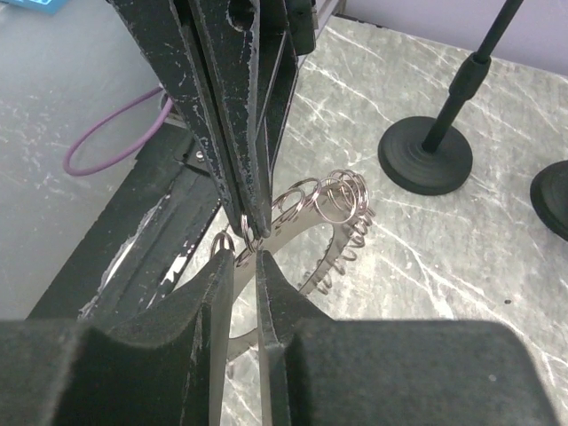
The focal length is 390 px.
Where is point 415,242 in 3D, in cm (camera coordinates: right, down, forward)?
(14.4, 3.3, 43.4)

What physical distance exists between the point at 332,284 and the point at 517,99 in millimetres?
372

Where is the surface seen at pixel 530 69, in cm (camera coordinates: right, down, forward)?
(34.8, -20.3, 56.5)

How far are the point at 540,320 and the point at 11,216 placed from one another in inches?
22.93

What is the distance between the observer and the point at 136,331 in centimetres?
7.2

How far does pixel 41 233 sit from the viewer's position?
0.416 meters

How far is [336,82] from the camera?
0.543m

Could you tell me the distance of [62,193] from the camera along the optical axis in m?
0.442

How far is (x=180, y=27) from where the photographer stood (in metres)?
0.111

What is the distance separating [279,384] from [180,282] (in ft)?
1.222

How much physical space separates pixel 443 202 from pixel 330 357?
0.464 meters

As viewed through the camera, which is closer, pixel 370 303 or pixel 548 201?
pixel 370 303

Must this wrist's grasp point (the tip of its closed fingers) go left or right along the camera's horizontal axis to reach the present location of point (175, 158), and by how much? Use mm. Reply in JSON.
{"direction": "left", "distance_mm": 119}

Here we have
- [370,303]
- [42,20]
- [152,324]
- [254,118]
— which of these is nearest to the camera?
[152,324]

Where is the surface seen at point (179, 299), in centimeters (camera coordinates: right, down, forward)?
(-2.6, 2.1, 9.3)

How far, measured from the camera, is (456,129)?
487 millimetres

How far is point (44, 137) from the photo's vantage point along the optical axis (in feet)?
1.571

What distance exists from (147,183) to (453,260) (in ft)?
1.171

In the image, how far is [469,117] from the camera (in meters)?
0.520

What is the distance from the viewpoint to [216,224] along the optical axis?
43.6 centimetres

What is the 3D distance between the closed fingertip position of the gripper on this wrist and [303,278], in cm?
26.8

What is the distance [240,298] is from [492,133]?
38.0 centimetres

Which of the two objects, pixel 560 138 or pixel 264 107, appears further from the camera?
pixel 560 138

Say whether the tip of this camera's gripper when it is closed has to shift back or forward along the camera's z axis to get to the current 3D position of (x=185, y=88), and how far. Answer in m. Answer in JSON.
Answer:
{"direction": "back", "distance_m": 0.027}

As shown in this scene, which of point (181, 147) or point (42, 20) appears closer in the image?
point (181, 147)

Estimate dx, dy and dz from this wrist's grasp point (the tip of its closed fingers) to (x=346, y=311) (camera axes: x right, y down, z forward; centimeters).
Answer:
(7.9, 8.1, 24.7)

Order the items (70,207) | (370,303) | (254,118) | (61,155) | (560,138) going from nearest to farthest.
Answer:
(254,118), (370,303), (70,207), (61,155), (560,138)
